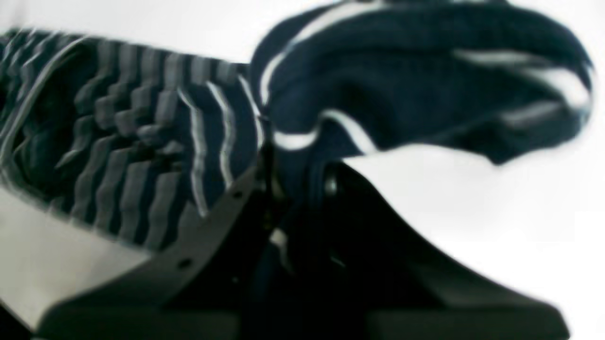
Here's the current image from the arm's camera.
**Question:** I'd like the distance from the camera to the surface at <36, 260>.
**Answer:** 268 mm.

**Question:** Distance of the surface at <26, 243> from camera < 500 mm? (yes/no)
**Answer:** Yes.

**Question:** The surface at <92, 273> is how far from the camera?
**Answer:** 258 mm.

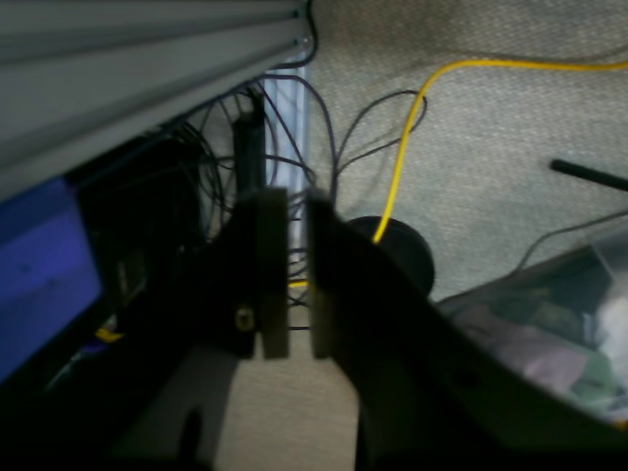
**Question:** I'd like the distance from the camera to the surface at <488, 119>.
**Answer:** 602 mm.

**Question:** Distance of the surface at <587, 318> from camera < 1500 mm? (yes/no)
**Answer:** Yes.

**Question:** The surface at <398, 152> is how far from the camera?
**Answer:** 645 mm.

